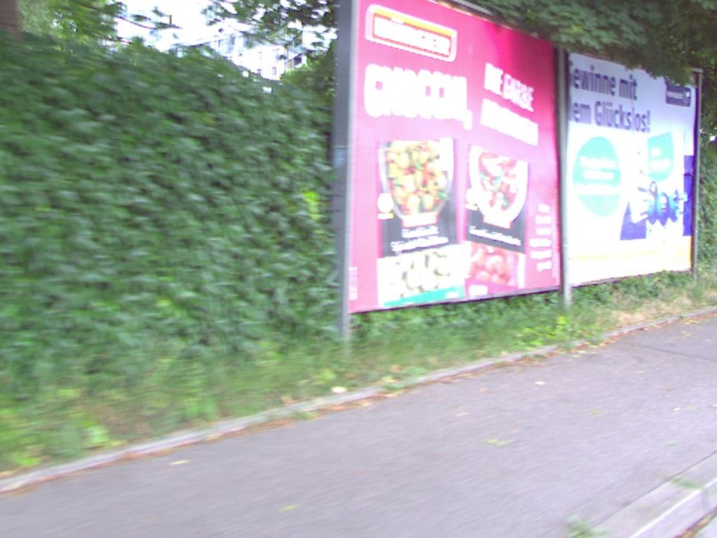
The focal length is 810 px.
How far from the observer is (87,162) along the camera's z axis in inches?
184

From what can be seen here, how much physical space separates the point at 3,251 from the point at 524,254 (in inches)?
223

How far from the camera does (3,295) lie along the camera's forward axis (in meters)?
4.15

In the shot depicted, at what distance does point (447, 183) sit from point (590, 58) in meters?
3.34

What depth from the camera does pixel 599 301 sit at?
32.0 feet

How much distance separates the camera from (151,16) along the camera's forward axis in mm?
6193

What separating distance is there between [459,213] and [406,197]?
0.83 metres

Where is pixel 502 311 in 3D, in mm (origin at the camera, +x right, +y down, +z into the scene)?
(1337, 375, 8251)

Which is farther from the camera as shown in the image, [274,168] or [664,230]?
[664,230]

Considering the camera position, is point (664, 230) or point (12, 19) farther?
point (664, 230)

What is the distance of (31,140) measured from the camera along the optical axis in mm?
4303

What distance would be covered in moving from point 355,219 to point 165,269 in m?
1.85

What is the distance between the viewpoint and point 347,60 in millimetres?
6151

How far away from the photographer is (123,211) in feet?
16.0

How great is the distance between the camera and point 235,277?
550 centimetres

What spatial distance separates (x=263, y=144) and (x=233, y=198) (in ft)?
1.67

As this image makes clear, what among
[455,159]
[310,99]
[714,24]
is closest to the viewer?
[310,99]

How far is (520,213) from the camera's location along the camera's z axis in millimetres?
8503

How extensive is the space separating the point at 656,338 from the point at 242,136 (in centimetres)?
460

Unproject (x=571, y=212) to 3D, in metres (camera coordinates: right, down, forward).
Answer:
(2.25, -0.61, 9.29)

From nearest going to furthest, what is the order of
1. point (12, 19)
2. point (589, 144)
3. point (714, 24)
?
point (12, 19), point (714, 24), point (589, 144)

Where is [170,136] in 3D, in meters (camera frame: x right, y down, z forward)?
(-1.22, -0.83, 5.15)

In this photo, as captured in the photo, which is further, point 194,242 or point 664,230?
point 664,230
